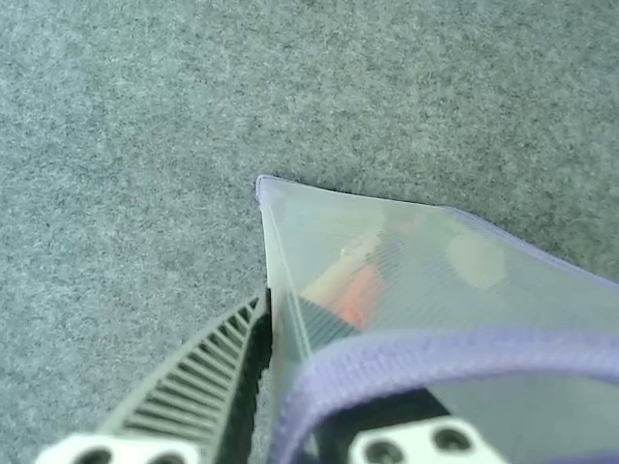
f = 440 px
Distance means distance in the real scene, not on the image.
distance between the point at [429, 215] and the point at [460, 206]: 0.029 meters
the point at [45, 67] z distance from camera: 0.285 meters
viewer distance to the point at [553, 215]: 0.285 meters
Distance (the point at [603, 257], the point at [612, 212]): 0.031 meters
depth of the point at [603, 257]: 0.282 meters
